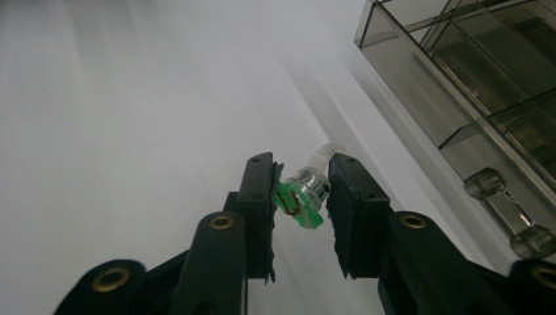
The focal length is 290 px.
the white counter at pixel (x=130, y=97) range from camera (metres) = 0.174
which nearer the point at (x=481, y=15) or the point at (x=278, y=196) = point at (x=278, y=196)
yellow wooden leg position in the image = Not found
